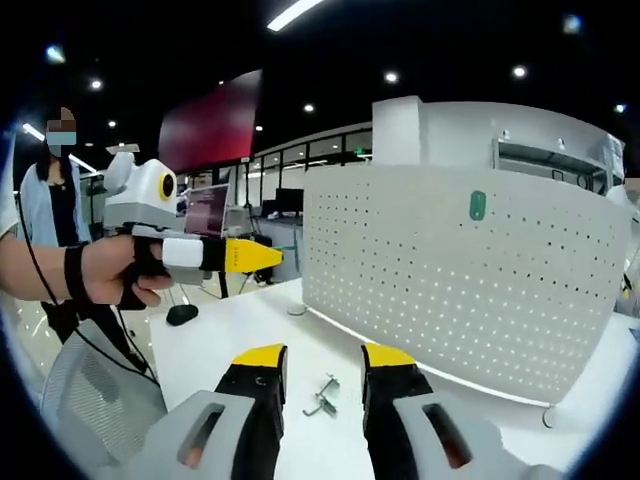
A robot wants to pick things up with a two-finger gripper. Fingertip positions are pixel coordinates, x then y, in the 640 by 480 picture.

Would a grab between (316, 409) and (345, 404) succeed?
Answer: Yes

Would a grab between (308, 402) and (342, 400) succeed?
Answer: Yes

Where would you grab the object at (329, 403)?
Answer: [[321, 377], [339, 414]]

